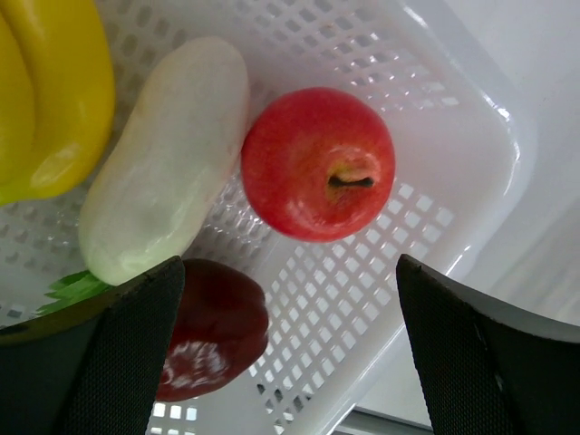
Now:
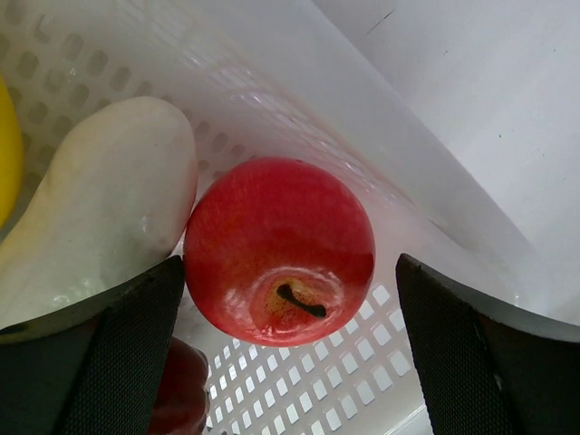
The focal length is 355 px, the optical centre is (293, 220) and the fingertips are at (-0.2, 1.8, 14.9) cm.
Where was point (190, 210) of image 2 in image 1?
[249, 129]
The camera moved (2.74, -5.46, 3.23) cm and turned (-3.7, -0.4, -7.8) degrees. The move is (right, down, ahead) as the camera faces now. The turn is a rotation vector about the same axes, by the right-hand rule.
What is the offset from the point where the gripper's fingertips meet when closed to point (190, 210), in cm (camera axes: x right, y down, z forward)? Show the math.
Same point in image 1: (249, 129)
Lens distortion: small
With the camera's turn undone = (249, 129) rotated by (3.7, 0.4, 7.8) degrees = (265, 99)
Disparity in y = 99 - 210 = -111 px
Pixels from centre = 99 - 220 = -121 px
Depth = (focal length × move down - pixels from centre × move ahead) / disparity = (355 × (-5.46) - (-121) × 3.23) / (-111) = (-1938.3 - (-390.83)) / (-111) = -1547.47 / (-111) = 13.9 cm
Right of the camera = (x - centre x) × depth / focal length = (190 - 293) × 13.9 / 355 = -4.0 cm
Down from the camera = (y - centre y) × depth / focal length = (210 - 220) × 13.9 / 355 = -0.4 cm
From the fingertips = (right, down, depth) - fingertips = (-4.0, -0.4, 13.9) - (-0.2, 1.8, 14.9) = (-3.8, -2.2, -1.0) cm
If I closed now, would that point be between the fingertips? no
